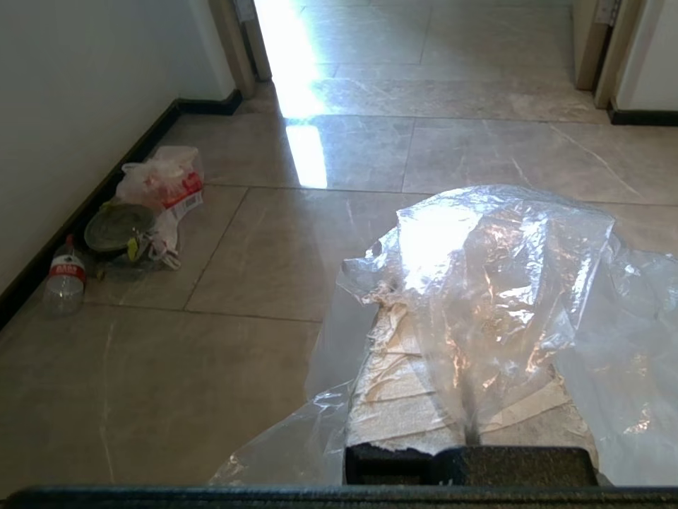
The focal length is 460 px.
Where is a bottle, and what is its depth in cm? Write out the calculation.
Pixel: (64, 287)
Edge pixels: (59, 315), (73, 242)
Apparent size = √((73 − 59)² + (315 − 242)²) = 74 px
True size ≈ 16.6 cm
Depth = focal length × true size / apparent size = 460 × 16.6 / 74 = 103.2 cm
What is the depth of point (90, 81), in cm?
112.0
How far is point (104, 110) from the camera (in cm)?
117.2
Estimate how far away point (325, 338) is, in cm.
87.3
